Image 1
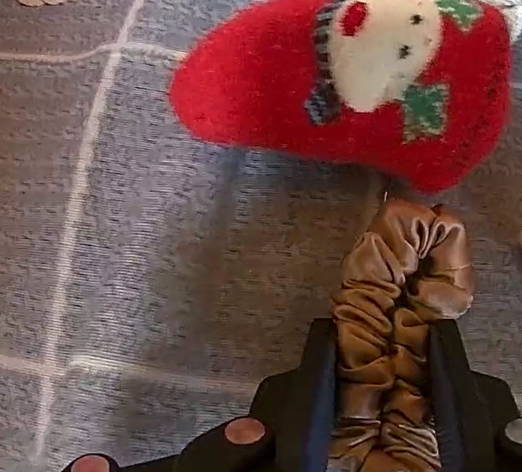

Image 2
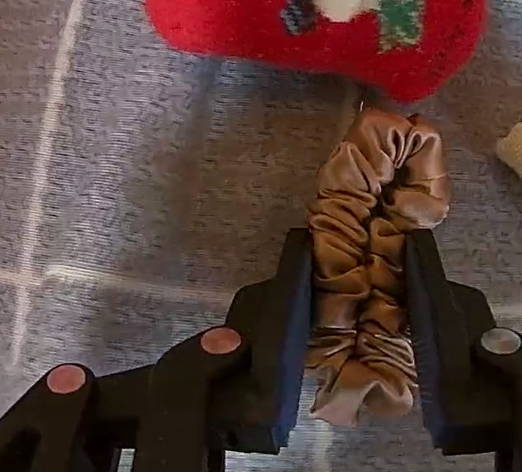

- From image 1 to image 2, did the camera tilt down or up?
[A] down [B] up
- A
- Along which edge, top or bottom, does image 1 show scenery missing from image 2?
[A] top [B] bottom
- A
